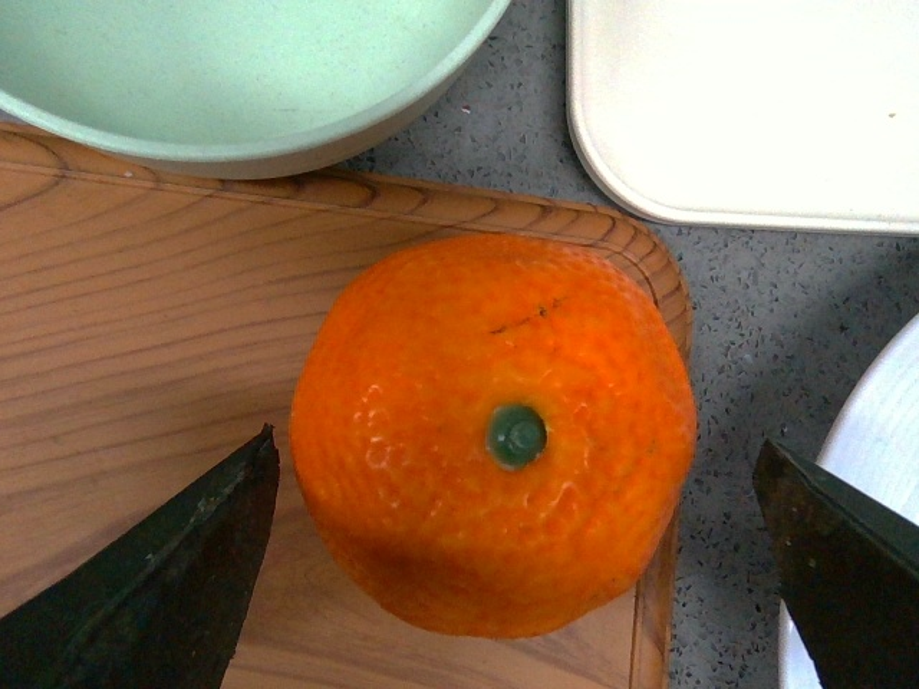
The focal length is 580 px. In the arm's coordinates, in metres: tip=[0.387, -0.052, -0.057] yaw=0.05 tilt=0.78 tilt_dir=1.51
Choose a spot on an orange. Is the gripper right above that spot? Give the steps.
Orange: at (488, 432)
Spot straight below the gripper: (516, 457)
Error right in the image ≈ -0.009 m
Error up in the image ≈ 0.001 m
Image right, in the arm's axes = (cos(yaw), sin(yaw)) = (cos(0.05), sin(0.05)) = (0.999, 0.050)
Image up, in the arm's axes = (-sin(yaw), cos(yaw)) = (-0.050, 0.999)
Move = error right × image right + error up × image up = -0.009 × (0.999, 0.050) + 0.001 × (-0.050, 0.999) = (-0.009, 0.001) m
Target = tip + move = (0.387, -0.052) + (-0.009, 0.001) = (0.378, -0.051) m
Length of the move = √((-0.009)² + 0.001²) = 0.009 m
Lined up (within 0.02 m)? 0.009 < 0.02, so yes
